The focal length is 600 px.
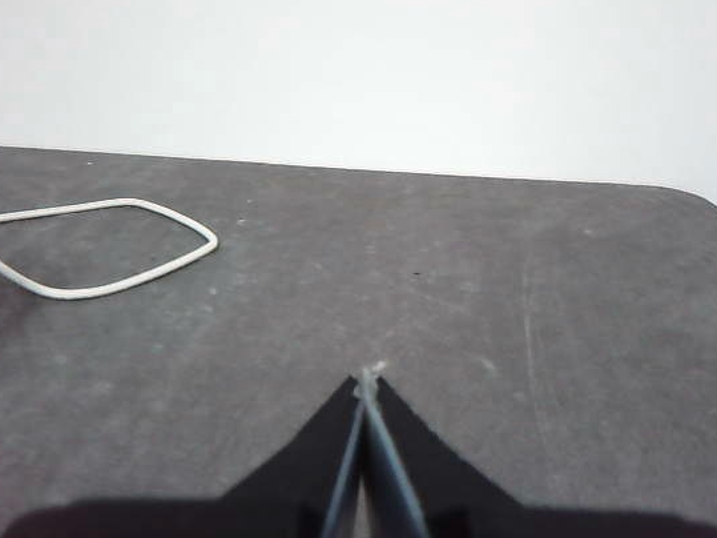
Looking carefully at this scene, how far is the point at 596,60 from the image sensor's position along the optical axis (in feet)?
2.323

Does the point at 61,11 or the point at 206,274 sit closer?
the point at 206,274

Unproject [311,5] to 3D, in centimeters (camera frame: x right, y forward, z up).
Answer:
(-5.3, 68.9, 30.0)

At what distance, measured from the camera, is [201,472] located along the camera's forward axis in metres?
0.307

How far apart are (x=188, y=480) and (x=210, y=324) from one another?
14.4cm

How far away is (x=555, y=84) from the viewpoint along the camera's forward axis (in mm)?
722

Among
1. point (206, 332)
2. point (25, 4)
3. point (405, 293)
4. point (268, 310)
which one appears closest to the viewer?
point (206, 332)

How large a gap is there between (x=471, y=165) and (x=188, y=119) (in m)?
0.360

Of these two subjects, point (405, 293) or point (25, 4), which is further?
point (25, 4)

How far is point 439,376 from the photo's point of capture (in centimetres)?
39.0

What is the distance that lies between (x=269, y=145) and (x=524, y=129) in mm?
322

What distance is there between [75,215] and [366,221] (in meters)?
0.280

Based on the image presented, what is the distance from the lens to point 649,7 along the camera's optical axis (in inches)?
26.75

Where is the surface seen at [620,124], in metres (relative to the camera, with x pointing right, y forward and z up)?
(0.326, 0.740, 0.180)

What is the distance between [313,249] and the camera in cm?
54.8

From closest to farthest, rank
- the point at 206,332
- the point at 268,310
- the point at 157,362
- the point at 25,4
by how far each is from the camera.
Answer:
the point at 157,362
the point at 206,332
the point at 268,310
the point at 25,4

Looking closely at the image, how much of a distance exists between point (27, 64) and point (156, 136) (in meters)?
0.162

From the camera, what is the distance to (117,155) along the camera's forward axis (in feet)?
2.479

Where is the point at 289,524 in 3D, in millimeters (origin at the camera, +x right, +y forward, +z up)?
(-6, 56, -24)

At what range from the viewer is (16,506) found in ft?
0.928

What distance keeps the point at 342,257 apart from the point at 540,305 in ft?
0.576

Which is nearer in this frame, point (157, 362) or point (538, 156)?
point (157, 362)

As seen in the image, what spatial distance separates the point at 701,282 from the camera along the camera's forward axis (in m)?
0.532
